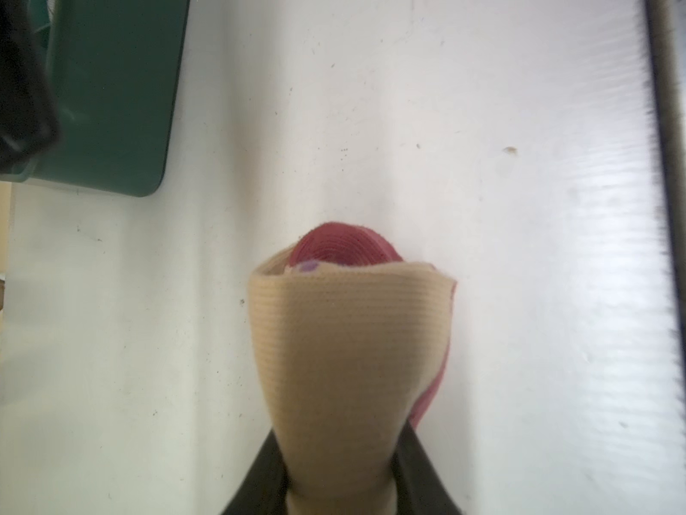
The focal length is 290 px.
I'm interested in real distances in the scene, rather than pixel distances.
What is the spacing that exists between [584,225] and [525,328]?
48 millimetres

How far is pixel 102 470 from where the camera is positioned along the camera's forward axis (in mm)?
275

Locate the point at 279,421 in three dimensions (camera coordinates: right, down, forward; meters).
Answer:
(-0.015, 0.037, 0.069)

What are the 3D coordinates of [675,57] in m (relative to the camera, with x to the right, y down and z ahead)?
(0.129, -0.072, 0.111)

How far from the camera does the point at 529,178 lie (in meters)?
0.131

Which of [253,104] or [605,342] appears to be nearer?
[605,342]

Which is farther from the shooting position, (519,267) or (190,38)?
(190,38)

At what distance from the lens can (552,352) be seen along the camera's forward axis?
0.123 meters

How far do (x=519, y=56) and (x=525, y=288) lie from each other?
10.2 centimetres

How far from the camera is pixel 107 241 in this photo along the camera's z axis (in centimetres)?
29.4

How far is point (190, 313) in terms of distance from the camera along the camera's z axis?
0.750ft

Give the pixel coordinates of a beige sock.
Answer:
[346, 348]

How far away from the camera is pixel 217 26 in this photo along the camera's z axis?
0.235 m

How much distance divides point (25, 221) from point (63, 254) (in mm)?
138

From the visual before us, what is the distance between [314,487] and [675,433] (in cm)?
13.6

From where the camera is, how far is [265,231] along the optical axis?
19.8cm

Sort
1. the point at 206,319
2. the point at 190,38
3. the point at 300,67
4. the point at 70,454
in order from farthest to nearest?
the point at 70,454
the point at 190,38
the point at 206,319
the point at 300,67

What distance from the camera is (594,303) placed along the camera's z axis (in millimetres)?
118
